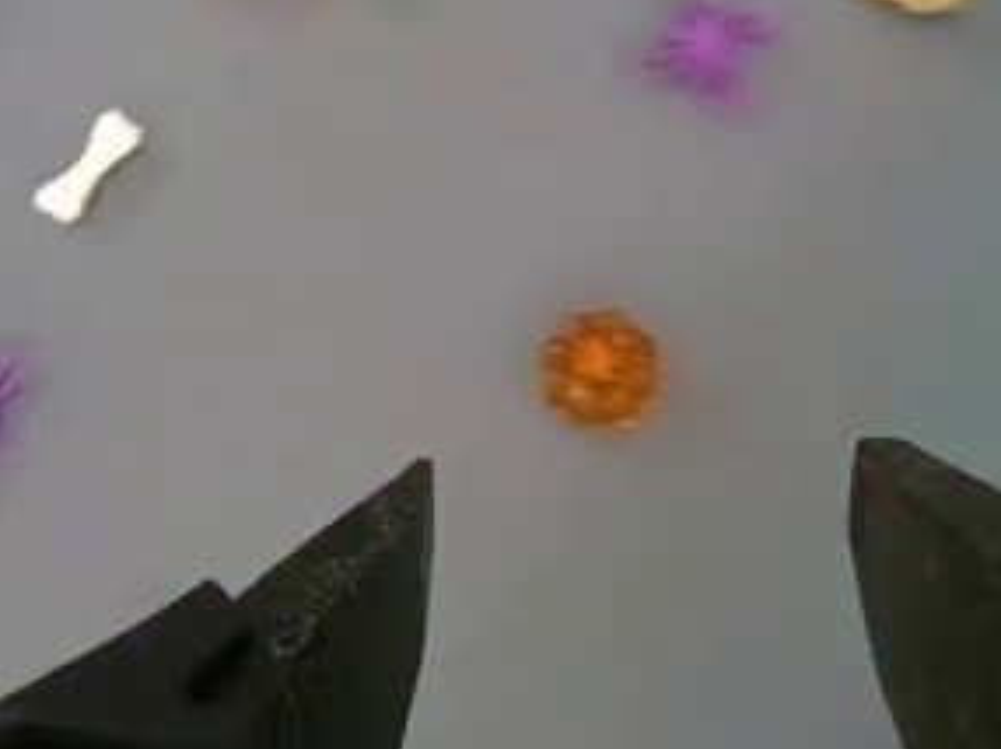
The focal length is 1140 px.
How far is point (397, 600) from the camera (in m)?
0.09
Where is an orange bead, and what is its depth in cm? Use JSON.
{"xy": [600, 369], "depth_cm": 21.9}
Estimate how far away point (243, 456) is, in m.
0.23
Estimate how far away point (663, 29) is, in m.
0.24
